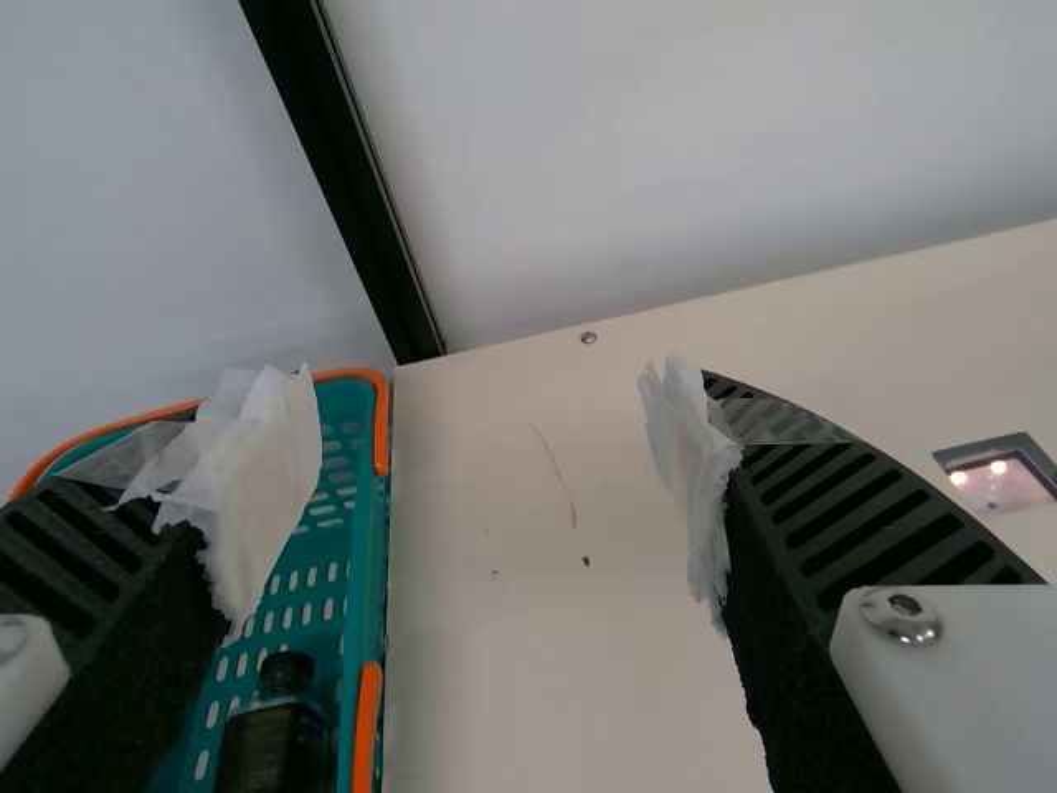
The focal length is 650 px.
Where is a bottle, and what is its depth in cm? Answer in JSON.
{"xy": [273, 744], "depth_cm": 33.0}
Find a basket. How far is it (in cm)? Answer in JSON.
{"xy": [321, 610], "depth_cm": 43.6}
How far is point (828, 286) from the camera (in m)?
0.55
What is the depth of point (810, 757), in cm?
7.0
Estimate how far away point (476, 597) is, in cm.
40.8
